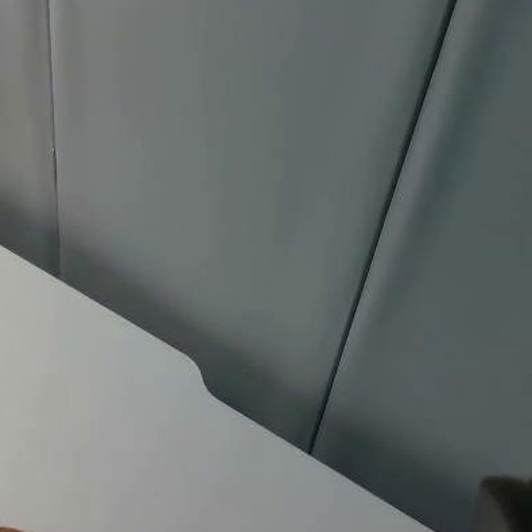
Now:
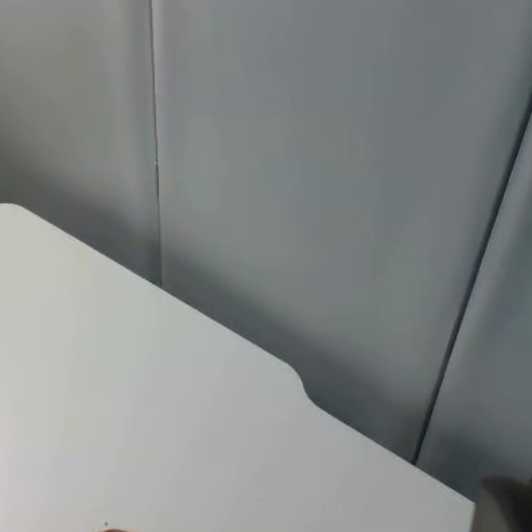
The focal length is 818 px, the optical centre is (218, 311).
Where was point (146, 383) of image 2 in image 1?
[40, 376]
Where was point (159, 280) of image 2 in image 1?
[57, 270]
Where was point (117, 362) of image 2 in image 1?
[10, 355]
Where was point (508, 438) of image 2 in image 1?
[398, 428]
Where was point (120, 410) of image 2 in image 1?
[12, 403]
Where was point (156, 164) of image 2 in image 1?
[53, 151]
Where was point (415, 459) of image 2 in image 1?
[311, 450]
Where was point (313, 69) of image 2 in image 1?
[211, 59]
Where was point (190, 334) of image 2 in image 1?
[87, 326]
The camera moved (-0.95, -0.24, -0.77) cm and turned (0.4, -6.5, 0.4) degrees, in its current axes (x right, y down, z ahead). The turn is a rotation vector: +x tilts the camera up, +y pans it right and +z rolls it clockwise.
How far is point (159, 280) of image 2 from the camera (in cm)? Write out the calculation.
Same point in image 1: (57, 270)
Lens distortion: small
Without the rotation = (57, 270) rotated by (-0.4, 6.5, -0.4) degrees = (151, 277)
Parallax in x = 151 − 159 = -8 px, too small to triangulate
Depth by eye ≈ 108.8 cm
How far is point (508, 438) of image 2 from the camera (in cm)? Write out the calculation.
Same point in image 1: (398, 428)
Lens distortion: small
Without the rotation = (398, 428) rotated by (-0.4, 6.5, -0.4) degrees = (499, 436)
Parallax in x = 499 − 508 = -9 px, too small to triangulate
Depth by eye ≈ 80.7 cm
